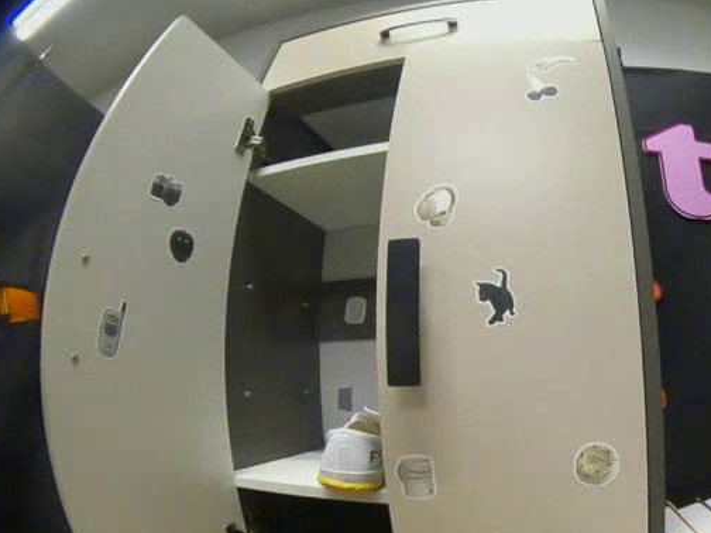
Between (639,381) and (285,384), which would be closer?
(639,381)

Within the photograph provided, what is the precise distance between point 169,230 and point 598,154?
0.479 meters

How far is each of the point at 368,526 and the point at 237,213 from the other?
2.044 feet

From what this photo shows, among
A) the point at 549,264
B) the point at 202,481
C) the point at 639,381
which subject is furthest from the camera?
the point at 202,481

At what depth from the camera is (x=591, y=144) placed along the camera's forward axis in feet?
1.373

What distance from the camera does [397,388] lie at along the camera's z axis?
42.0cm

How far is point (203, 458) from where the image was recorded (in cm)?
48.8

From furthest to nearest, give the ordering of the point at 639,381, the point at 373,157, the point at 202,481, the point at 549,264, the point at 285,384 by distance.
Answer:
the point at 285,384
the point at 373,157
the point at 202,481
the point at 549,264
the point at 639,381

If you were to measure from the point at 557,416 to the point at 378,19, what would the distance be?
2.306ft

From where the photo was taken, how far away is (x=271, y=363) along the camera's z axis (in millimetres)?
684

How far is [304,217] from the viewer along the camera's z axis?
0.810 metres

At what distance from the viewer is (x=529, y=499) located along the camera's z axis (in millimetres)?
339

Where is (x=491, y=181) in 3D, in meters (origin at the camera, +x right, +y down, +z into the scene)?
(0.134, -0.102, 0.447)

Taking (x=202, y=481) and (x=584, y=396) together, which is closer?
(x=584, y=396)

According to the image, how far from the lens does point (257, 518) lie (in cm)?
54.3

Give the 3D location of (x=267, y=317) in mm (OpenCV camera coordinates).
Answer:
(-140, 82, 690)

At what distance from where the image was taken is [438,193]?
0.466 m

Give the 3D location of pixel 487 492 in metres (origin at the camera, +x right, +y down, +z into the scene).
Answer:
(0.108, 0.238, 0.358)

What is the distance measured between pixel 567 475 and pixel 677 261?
64.9cm

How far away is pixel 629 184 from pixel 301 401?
0.621 meters

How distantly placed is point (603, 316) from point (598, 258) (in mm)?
64

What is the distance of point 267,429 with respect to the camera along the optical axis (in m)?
0.642
